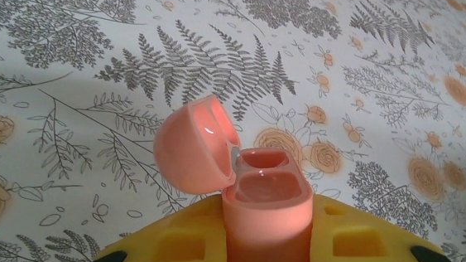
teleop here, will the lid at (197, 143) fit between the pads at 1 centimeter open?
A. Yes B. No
B. No
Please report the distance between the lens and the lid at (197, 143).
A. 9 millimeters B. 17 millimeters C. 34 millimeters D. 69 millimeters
D. 69 millimeters
